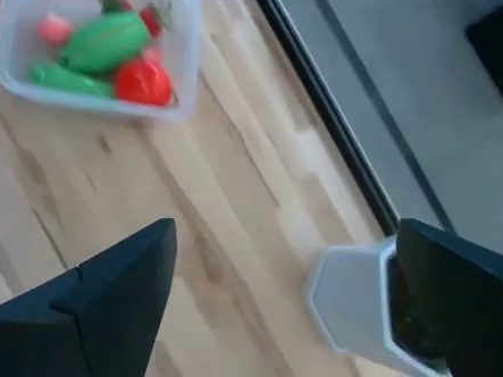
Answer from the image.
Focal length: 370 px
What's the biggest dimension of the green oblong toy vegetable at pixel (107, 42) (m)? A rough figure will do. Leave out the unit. 0.09
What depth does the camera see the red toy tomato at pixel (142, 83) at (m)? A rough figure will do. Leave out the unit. 0.36
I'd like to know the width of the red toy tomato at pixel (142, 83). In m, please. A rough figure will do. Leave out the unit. 0.05
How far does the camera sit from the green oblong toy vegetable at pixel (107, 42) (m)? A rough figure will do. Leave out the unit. 0.36
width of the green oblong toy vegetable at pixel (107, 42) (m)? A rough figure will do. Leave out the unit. 0.05
